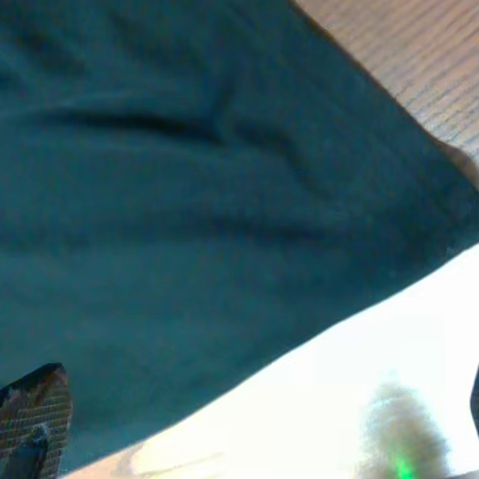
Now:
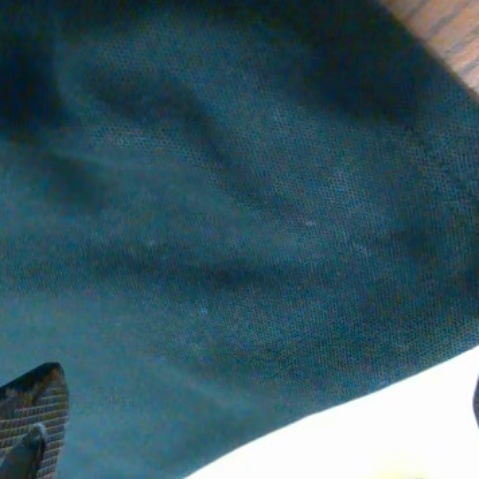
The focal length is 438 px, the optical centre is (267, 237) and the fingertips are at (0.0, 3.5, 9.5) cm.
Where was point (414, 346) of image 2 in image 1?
[398, 273]
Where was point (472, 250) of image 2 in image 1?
[429, 218]
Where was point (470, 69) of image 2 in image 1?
[426, 122]
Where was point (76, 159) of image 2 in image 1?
[217, 165]
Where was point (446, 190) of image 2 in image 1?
[415, 186]
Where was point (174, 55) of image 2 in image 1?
[277, 114]
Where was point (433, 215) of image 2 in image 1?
[408, 200]
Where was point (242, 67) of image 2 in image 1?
[310, 120]
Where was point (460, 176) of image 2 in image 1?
[423, 179]
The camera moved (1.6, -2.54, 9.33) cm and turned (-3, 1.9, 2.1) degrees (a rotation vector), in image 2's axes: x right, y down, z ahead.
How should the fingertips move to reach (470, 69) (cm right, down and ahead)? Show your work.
Match in image 1: (426, 122)
Lens distortion: small
With the camera's turn undone = (426, 122) rotated by (3, -1.9, -2.1) degrees = (407, 93)
Parallax in x = 407 - 470 = -63 px
Pixels from centre = 407 - 267 = 140 px
Depth = (focal length · move right - pixels from centre · move ahead) / parallax = (438 · 1.6 - 140 · 9.33) / (-63) = (700.8 - 1306.2) / (-63) = -605.4 / (-63) = 9.6 cm
Right of the camera = (x - centre x) · depth / focal length = (470 - 267) · 9.6 / 438 = 4.4 cm
Down from the camera = (y - centre y) · depth / focal length = (69 - 237) · 9.6 / 438 = -3.7 cm
Offset = (right, down, depth) - fingertips = (4.4, -3.7, 9.6) - (0.0, 3.5, 9.5) = (4.4, -7.2, 0.1) cm
Would closing now pinch that exact spot? no
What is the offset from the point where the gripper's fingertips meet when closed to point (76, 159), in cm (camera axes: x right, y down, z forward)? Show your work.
Match in image 1: (217, 165)
Lens distortion: small
With the camera's turn undone = (217, 165) rotated by (3, -1.9, -2.1) degrees = (199, 143)
Parallax in x = 199 - 76 = 123 px
Pixels from centre = 199 - 267 = -68 px
Depth = (focal length · move right - pixels from centre · move ahead) / parallax = (438 · 1.6 - (-68) · 9.33) / 123 = (700.8 - (-634.44)) / 123 = 1335.24 / 123 = 10.9 cm
Right of the camera = (x - centre x) · depth / focal length = (76 - 267) · 10.9 / 438 = -4.8 cm
Down from the camera = (y - centre y) · depth / focal length = (159 - 237) · 10.9 / 438 = -1.9 cm
Offset = (right, down, depth) - fingertips = (-4.8, -1.9, 10.9) - (0.0, 3.5, 9.5) = (-4.8, -5.4, 1.4) cm
Would closing now pinch that exact spot? no
